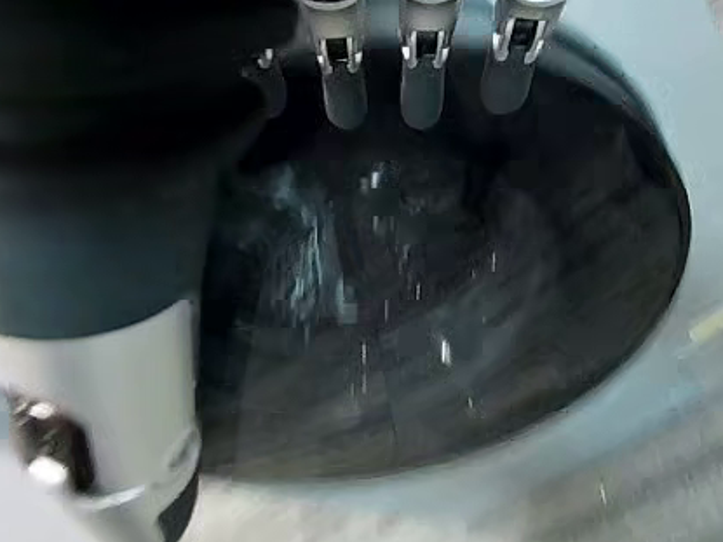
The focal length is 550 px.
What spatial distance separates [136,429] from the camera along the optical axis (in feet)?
0.245

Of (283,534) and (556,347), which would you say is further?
(283,534)

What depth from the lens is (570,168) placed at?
285 mm

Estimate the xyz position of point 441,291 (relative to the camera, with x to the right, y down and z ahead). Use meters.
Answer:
(0.050, 0.013, 0.341)

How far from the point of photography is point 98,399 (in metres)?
0.070

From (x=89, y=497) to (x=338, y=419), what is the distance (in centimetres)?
33.4

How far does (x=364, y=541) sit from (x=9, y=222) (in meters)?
0.876

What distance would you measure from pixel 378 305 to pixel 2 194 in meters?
0.296

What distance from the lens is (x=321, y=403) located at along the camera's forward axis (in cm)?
38.9

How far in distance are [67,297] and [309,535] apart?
96.9cm

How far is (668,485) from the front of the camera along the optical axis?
1.806 ft

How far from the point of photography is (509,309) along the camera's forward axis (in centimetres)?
35.1

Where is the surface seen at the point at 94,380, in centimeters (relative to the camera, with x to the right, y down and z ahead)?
(-3.2, 1.3, 6.9)

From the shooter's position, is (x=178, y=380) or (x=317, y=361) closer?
(x=178, y=380)

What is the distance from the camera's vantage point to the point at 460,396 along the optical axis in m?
0.394

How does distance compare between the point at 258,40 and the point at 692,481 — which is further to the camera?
the point at 692,481

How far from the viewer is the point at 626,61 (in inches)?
10.95
